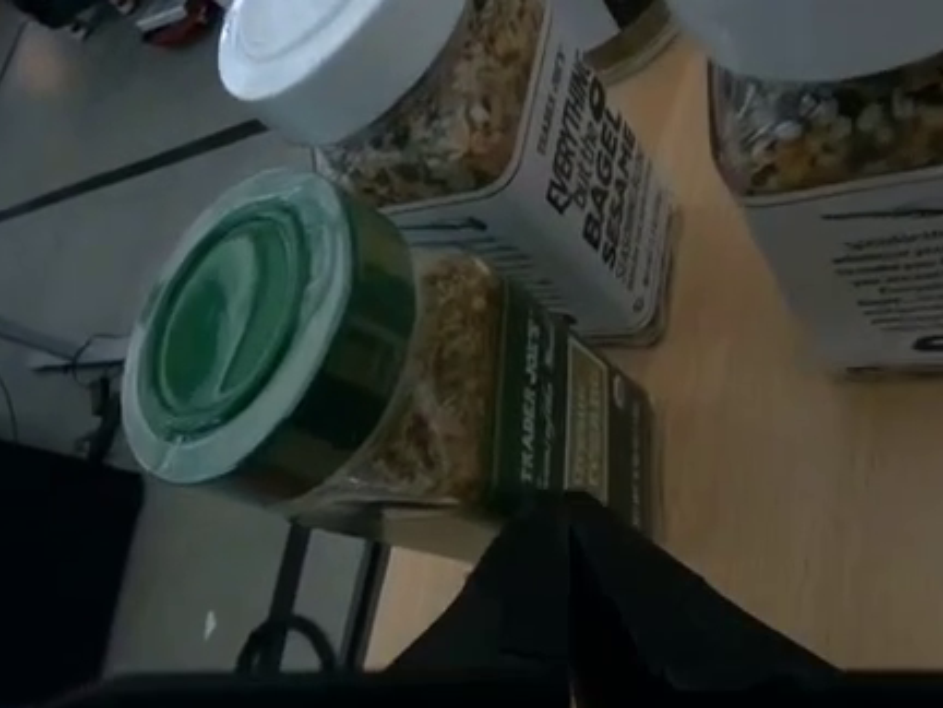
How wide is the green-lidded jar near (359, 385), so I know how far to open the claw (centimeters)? 4.5
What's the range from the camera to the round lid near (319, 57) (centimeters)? 9.6
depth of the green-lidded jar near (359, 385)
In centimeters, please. 8.9
